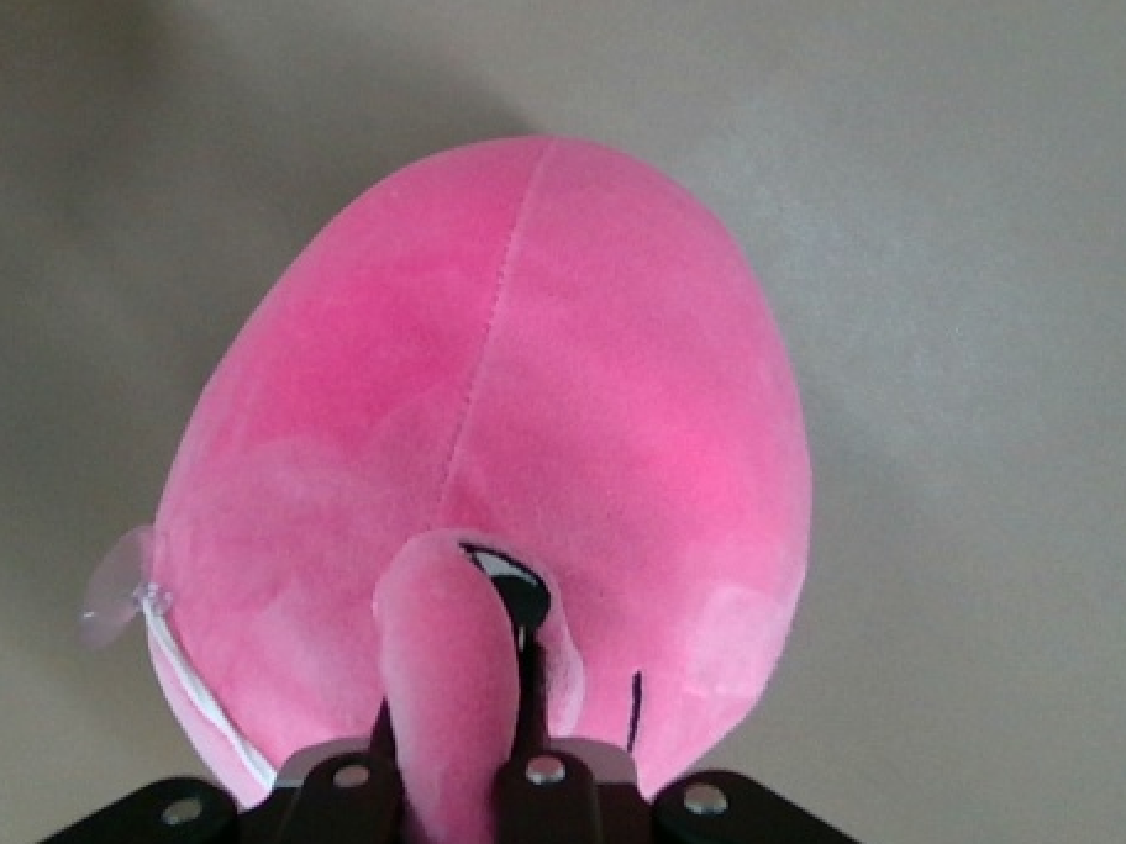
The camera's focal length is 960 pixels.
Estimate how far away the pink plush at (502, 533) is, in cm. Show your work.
True size ≈ 13.5 cm
Edge pixels: (267, 298), (712, 743)
Apparent size = √((712 - 267)² + (743 - 298)²) = 629 px
Distance = focal length · true size / apparent size = 960 · 13.5 / 629 = 20.6 cm
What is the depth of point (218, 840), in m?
0.107
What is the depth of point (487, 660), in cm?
13.7
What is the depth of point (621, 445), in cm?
18.9
